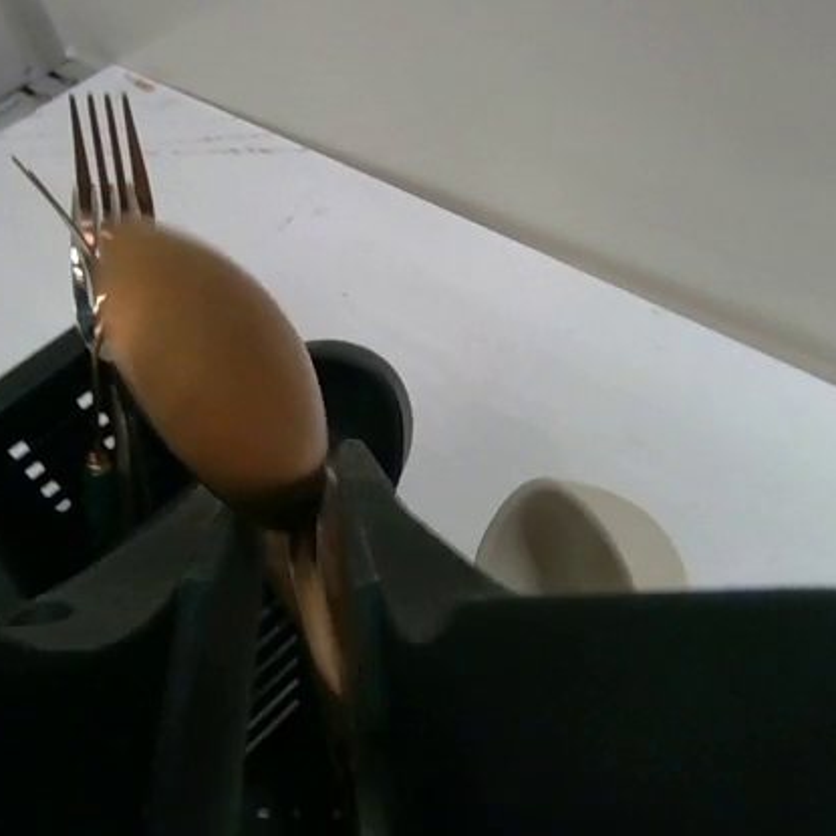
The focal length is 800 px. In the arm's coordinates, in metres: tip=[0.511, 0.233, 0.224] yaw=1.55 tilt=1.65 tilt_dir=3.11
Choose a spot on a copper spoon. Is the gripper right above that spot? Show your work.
Copper spoon: at (216, 361)
Going straight down, the gripper lands at: (389, 785)
Error right in the image ≈ -0.005 m
Error up in the image ≈ -0.014 m (measured in the arm's xy plane; from this camera angle, the point appears above the landing spot)
Image right, in the arm's axes = (cos(yaw), sin(yaw)) = (cos(1.55), sin(1.55)) = (0.021, 1.000)
Image up, in the arm's axes = (-sin(yaw), cos(yaw)) = (-1.000, 0.021)
Move = error right × image right + error up × image up = -0.005 × (0.021, 1.000) + (-0.014) × (-1.000, 0.021) = (0.014, -0.005) m
Goal = tip + move = (0.511, 0.233) + (0.014, -0.005) = (0.525, 0.228) m
Length of the move = √(0.014² + (-0.005)²) = 0.015 m
Lined up (within 0.02 m)? 0.015 < 0.02, so yes
